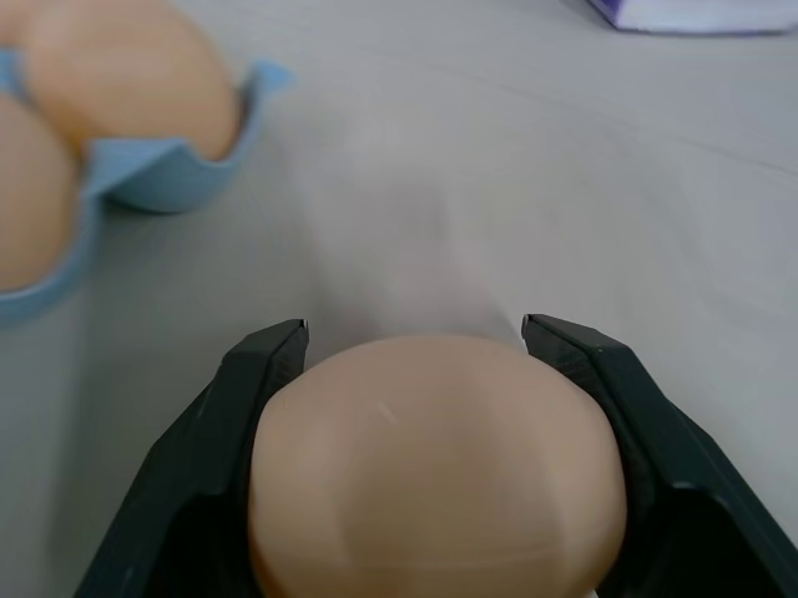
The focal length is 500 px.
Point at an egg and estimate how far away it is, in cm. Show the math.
Position in the image: (428, 466)
Endpoints: (251, 467), (621, 467)
Apparent size = 621 - 251 = 370 px
Real size ≈ 4.6 cm
Depth = focal length · real size / apparent size = 500 · 4.6 / 370 = 6.2 cm
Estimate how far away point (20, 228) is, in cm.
8.3
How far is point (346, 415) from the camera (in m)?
0.061
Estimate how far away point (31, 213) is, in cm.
8.4
